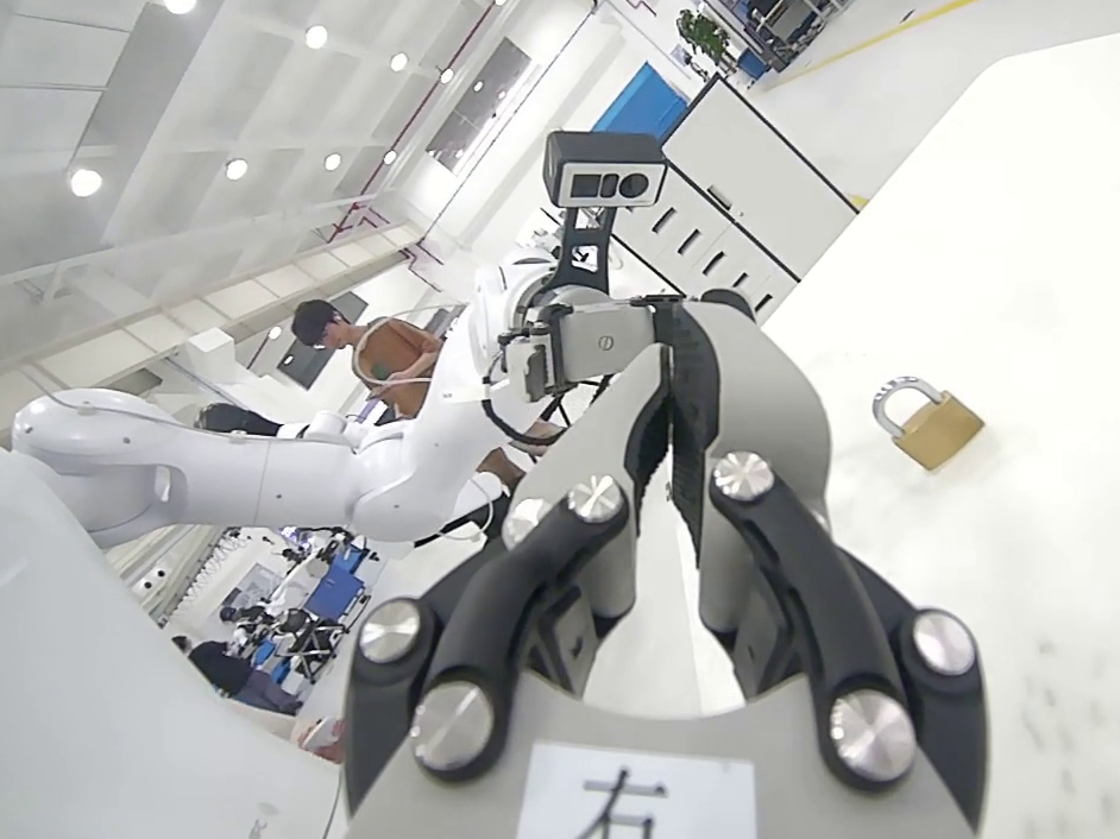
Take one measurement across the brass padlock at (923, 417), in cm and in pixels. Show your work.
Real size ≈ 4.2 cm
Endpoints: (898, 447), (945, 392)
Apparent size = √((945 − 898)² + (447 − 392)²) = 72 px
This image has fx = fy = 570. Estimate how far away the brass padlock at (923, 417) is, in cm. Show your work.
Distance = focal length × real size / apparent size = 570 × 4.2 / 72 = 33.2 cm
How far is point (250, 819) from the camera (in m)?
0.331
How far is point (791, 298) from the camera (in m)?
0.679
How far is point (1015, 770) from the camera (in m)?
0.205
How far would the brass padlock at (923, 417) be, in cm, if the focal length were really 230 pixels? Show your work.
Distance = focal length × real size / apparent size = 230 × 4.2 / 72 = 13.4 cm
